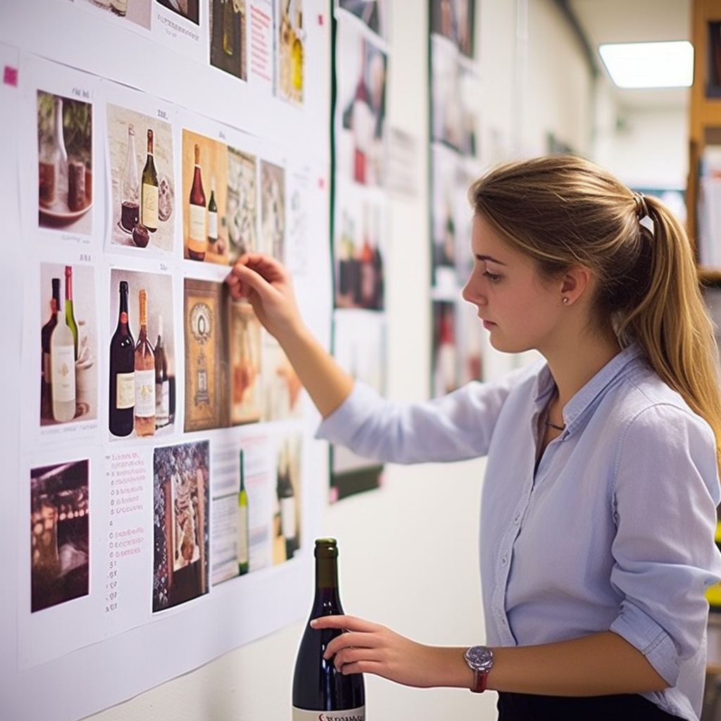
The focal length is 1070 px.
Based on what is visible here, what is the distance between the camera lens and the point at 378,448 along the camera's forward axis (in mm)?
1897

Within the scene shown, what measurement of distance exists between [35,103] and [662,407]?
0.89m

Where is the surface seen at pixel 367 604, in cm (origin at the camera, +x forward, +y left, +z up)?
(220, -2, -50)

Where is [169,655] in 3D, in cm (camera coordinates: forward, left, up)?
(143, 26, -39)

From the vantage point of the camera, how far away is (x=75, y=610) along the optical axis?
4.07ft

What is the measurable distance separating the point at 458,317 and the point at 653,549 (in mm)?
1515

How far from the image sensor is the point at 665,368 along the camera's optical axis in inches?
61.0

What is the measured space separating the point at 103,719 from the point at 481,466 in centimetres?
197

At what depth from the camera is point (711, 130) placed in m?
3.37

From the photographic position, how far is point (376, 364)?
89.3 inches

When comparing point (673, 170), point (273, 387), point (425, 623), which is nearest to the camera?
point (273, 387)

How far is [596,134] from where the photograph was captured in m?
5.66

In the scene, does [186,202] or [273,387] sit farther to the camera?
[273,387]

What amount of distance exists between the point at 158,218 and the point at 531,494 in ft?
2.21

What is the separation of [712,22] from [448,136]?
3.29 ft

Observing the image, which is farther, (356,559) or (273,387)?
(356,559)

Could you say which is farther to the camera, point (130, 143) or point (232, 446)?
point (232, 446)

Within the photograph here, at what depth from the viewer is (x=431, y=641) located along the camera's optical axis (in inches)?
101

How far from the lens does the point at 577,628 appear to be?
151 centimetres

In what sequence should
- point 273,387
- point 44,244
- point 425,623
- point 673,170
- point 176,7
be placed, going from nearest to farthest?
point 44,244 < point 176,7 < point 273,387 < point 425,623 < point 673,170

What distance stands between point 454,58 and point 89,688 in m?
2.01

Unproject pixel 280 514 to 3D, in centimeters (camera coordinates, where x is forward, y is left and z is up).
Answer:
(175, 13, -25)

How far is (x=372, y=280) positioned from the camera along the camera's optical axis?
87.4 inches
